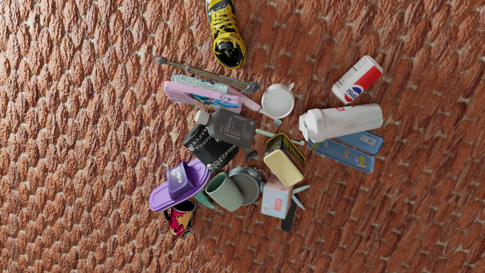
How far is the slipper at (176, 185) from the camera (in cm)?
111.8
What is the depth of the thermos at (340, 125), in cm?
97.7
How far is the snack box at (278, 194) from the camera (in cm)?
107.4
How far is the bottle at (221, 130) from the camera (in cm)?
101.0
